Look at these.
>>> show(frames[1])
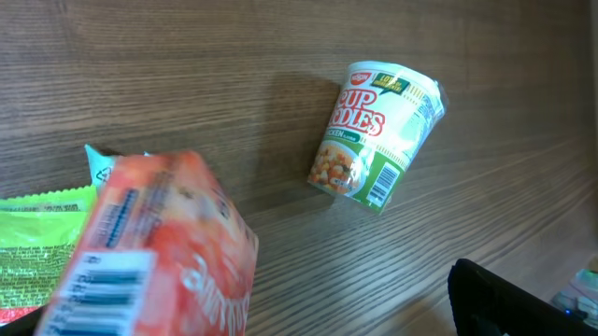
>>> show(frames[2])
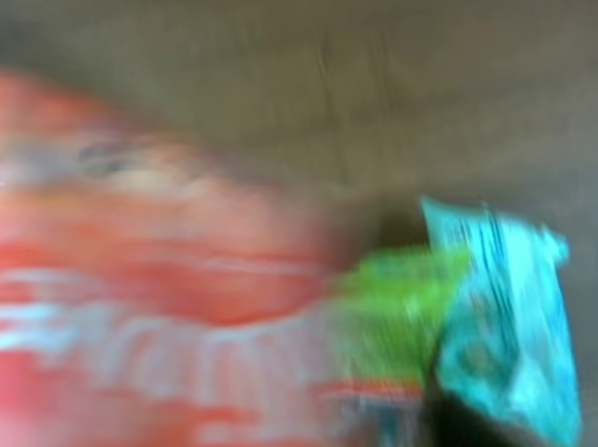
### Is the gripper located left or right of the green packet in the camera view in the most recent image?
left

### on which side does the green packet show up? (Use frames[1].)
left

